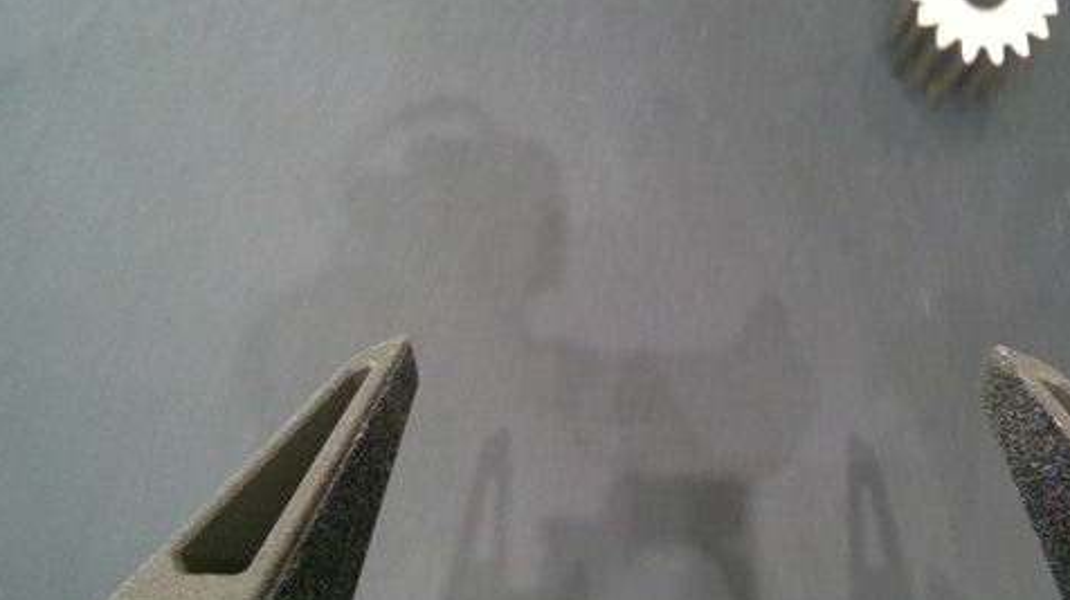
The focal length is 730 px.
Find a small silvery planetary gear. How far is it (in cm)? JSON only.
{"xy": [969, 23], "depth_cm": 20.8}
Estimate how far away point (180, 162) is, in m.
0.220
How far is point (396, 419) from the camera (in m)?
0.115
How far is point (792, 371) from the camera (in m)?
0.218
